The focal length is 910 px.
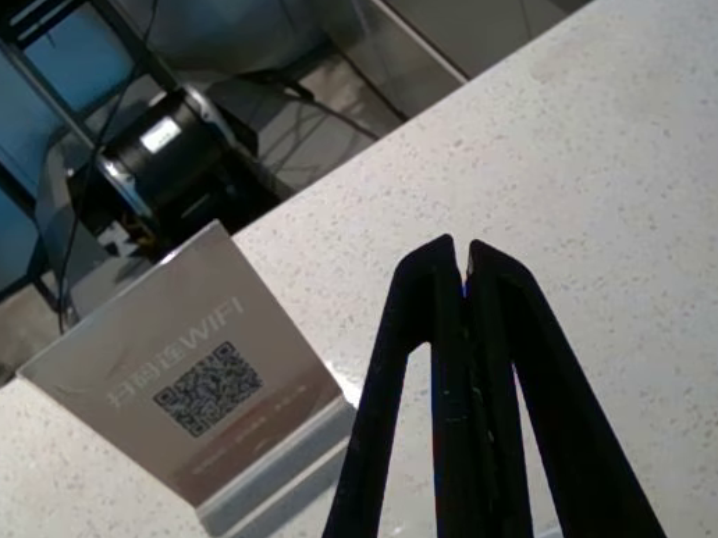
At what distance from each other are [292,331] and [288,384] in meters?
0.034

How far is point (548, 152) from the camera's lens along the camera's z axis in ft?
1.778

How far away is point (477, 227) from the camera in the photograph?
527mm

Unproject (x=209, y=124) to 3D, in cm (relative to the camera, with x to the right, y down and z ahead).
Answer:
(-20.8, -20.1, 127.5)

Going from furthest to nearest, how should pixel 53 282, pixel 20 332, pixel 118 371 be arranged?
pixel 20 332 → pixel 53 282 → pixel 118 371

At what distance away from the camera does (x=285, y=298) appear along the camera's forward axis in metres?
0.541

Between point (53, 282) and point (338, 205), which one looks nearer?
point (338, 205)

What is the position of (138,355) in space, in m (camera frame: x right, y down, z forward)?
(-0.094, 0.037, 0.385)

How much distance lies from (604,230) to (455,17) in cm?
62.3

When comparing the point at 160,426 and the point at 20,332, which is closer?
the point at 160,426

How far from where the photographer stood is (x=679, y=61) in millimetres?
550

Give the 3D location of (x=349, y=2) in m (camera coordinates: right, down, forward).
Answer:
(-0.014, -0.430, 1.477)

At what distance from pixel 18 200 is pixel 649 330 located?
1.512 metres

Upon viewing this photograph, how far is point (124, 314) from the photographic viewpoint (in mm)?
370

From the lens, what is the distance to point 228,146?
130.0 centimetres

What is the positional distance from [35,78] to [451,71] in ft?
1.851

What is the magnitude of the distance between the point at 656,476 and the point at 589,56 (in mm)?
287

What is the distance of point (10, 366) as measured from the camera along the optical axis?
1730 mm

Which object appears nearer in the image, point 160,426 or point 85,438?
point 160,426

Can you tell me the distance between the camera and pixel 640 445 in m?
0.420

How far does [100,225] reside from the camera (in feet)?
5.002

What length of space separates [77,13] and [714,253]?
116.7 centimetres

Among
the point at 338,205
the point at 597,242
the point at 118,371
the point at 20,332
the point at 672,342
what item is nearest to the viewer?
the point at 118,371
